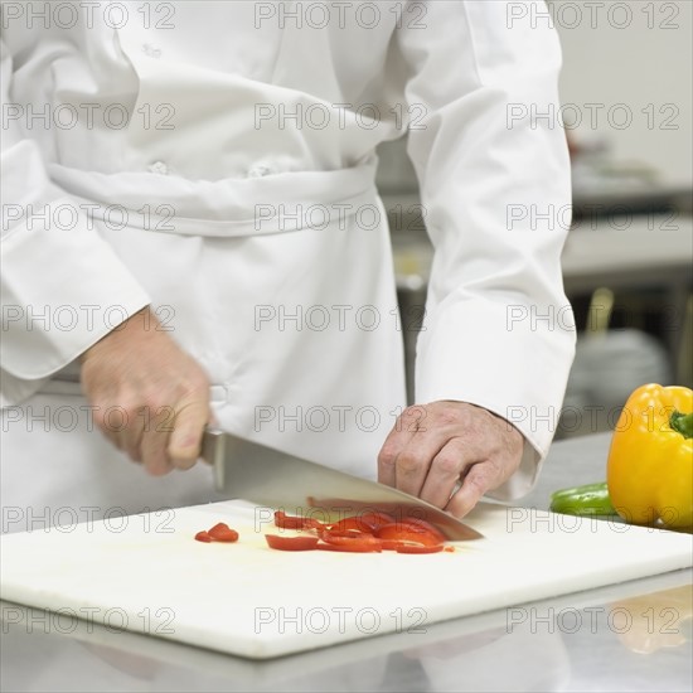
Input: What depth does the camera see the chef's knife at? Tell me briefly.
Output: Around 1.68 m.
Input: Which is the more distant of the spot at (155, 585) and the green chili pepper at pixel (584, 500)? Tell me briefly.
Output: The green chili pepper at pixel (584, 500) lies farther out.
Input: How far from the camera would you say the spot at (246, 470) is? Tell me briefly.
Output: The spot at (246, 470) sits about 1.70 m away.
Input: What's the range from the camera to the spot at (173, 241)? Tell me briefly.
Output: The spot at (173, 241) sits about 1.83 m away.
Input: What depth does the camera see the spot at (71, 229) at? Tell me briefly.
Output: I'd say 1.78 m.
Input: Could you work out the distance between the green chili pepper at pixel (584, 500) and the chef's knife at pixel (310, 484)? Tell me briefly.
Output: My estimate is 0.26 m.
